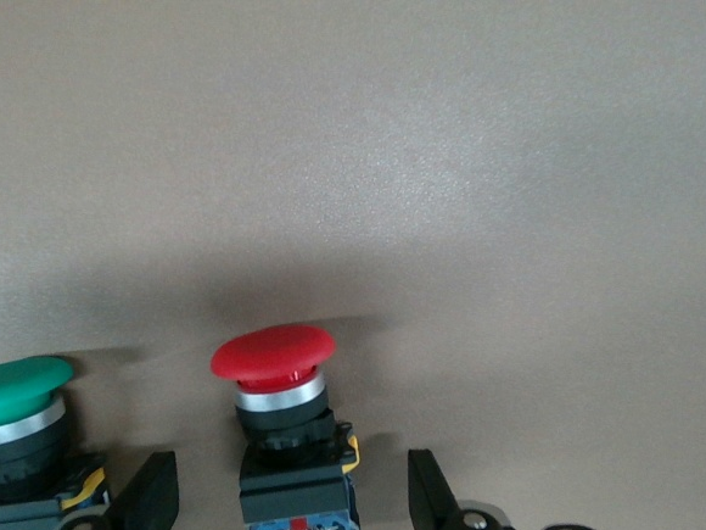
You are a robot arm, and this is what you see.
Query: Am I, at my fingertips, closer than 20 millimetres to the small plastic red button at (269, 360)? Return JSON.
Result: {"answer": false}
